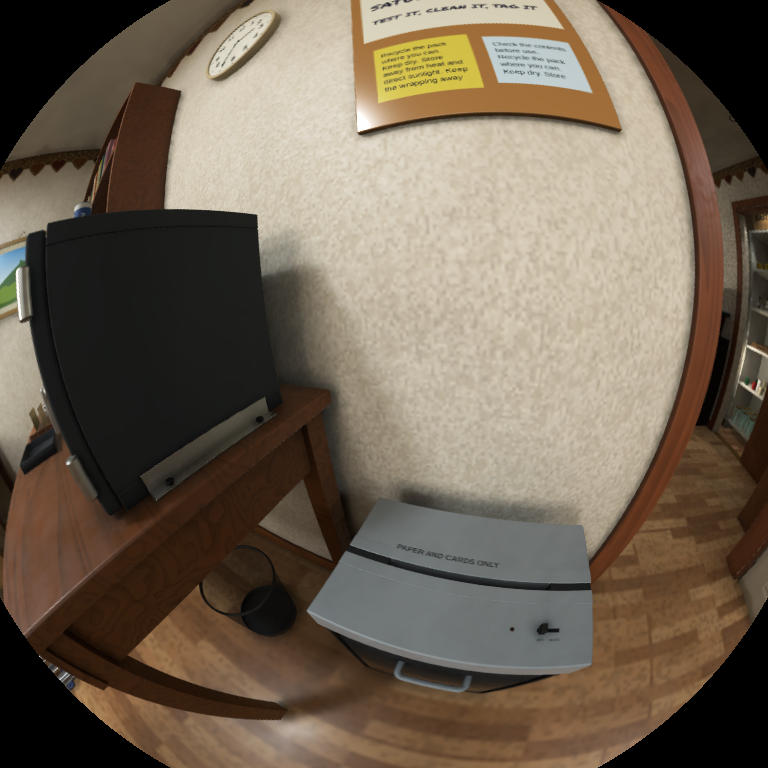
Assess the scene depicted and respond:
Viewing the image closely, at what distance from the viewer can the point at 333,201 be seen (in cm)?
36.2

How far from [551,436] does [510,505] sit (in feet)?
0.574

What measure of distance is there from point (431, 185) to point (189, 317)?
371 mm

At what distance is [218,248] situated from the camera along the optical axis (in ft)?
0.900

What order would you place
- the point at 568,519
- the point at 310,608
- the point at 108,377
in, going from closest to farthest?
the point at 108,377 → the point at 310,608 → the point at 568,519

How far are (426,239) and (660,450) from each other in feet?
1.768

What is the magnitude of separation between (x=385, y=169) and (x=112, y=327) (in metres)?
0.417

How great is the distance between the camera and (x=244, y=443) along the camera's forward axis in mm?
321

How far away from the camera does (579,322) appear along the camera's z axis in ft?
0.968

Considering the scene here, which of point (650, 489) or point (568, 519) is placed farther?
point (568, 519)

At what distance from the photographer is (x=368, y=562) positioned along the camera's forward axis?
12.87 inches

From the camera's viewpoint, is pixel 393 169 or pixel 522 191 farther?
pixel 393 169

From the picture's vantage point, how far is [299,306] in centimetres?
46.3

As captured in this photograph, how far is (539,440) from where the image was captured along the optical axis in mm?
380

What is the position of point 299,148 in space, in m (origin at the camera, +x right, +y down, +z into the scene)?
(-0.157, -0.438, 0.337)

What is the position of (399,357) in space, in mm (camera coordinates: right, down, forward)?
(25, -43, 426)

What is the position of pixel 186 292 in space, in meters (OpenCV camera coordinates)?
(-0.240, -0.111, 0.246)

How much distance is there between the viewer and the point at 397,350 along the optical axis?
0.422m

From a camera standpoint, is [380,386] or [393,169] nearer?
[393,169]

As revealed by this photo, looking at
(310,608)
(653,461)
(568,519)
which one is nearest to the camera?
(310,608)

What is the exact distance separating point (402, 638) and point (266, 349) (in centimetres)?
45.2

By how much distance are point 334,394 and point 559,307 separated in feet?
1.366

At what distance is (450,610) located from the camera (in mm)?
242
